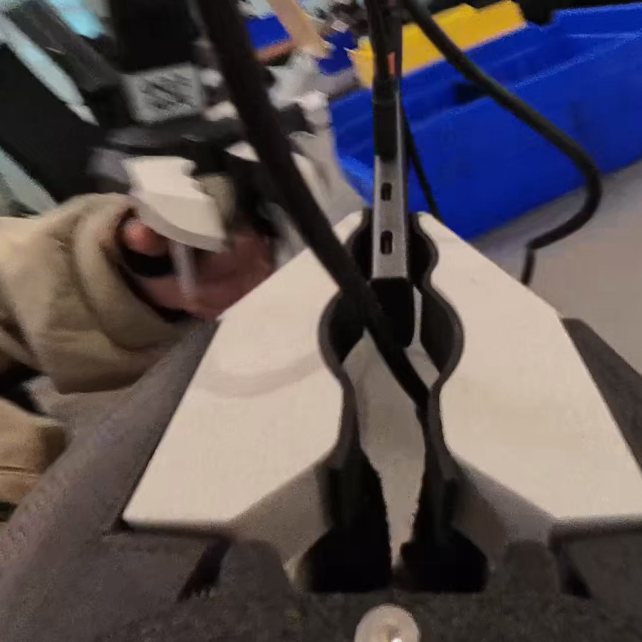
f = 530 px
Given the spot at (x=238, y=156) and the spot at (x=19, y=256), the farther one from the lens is the spot at (x=19, y=256).
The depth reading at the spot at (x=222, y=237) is 21.4 cm.
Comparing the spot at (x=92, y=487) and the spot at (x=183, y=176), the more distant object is the spot at (x=183, y=176).
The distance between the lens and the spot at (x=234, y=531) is 6.8 cm.
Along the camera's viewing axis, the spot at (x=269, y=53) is 183.8 cm out.
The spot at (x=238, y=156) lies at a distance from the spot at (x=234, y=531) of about 22.7 cm.
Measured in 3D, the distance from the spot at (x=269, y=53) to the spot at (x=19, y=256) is 170.6 cm.
